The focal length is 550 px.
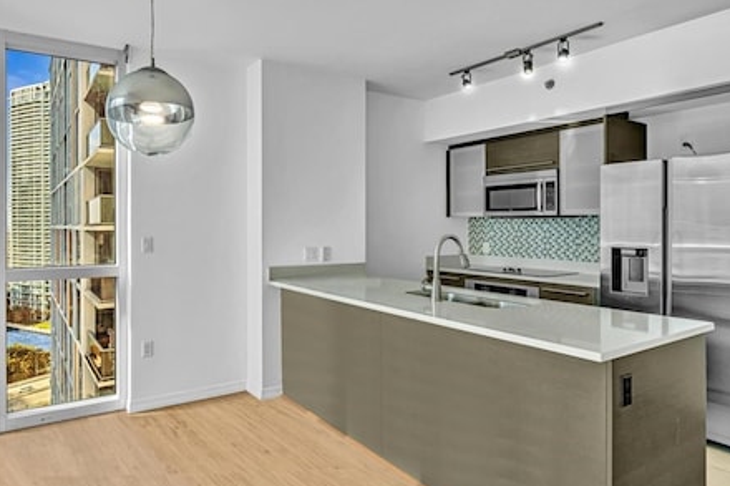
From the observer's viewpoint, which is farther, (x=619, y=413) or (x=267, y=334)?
(x=267, y=334)

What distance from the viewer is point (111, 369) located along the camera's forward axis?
3.77 m

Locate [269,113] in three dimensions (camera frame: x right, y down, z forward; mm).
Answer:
(-709, -954, 3947)

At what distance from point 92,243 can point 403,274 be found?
9.05ft

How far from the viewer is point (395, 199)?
5.14 metres

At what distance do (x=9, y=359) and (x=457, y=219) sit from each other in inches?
160

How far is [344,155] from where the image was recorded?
4.35 metres

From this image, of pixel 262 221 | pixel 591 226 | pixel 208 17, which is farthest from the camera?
pixel 591 226

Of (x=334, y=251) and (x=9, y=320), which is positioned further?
(x=334, y=251)

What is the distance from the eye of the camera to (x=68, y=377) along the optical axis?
11.9 feet

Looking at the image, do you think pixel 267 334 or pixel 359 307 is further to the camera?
pixel 267 334

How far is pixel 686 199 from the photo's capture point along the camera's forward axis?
3.36 meters

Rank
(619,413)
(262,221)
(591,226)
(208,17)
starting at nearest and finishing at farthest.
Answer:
(619,413)
(208,17)
(262,221)
(591,226)

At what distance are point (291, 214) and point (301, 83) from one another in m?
1.00

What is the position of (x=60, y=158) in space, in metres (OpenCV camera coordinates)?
(-2.06, -0.57, 3.51)

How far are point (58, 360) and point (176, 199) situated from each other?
136cm

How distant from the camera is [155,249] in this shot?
3.75m

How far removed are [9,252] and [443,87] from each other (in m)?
3.59

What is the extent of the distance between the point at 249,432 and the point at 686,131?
3595mm

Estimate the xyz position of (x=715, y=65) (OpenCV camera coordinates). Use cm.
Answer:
(196, -101, 326)

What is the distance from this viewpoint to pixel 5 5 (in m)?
2.79

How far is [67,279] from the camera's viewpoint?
3.55 m

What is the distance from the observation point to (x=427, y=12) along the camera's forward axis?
10.2ft
